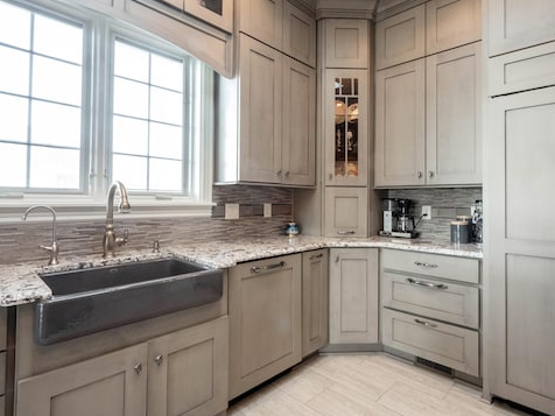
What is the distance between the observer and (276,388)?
216 centimetres

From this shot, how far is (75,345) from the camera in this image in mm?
1316

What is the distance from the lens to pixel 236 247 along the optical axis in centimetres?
224

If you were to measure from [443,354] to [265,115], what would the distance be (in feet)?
6.98

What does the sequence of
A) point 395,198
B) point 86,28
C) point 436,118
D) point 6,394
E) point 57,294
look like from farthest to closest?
point 395,198 → point 436,118 → point 86,28 → point 57,294 → point 6,394

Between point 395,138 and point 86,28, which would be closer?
point 86,28

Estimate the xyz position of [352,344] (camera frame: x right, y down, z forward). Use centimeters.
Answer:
(62, 109, 258)

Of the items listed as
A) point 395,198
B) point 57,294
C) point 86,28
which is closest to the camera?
point 57,294

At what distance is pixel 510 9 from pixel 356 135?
4.43 ft

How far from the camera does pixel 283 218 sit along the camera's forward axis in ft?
9.89

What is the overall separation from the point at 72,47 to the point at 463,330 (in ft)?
9.80

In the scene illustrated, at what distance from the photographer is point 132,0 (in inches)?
73.0

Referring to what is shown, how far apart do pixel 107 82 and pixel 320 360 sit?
2413 millimetres

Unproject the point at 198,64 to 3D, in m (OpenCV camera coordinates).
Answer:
(-0.58, -1.09, 2.47)

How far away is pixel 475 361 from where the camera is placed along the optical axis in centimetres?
200

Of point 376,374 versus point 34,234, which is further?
point 376,374

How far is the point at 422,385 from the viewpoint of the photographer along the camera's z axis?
2.12m

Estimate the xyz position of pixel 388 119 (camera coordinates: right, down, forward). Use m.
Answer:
(0.99, -0.78, 2.71)

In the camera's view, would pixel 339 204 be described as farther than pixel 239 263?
Yes

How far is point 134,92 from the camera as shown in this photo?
7.31 ft

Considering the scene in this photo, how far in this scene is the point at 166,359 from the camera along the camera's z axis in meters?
1.54

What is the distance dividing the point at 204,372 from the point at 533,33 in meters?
2.53

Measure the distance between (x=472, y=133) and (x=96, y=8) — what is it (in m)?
2.50
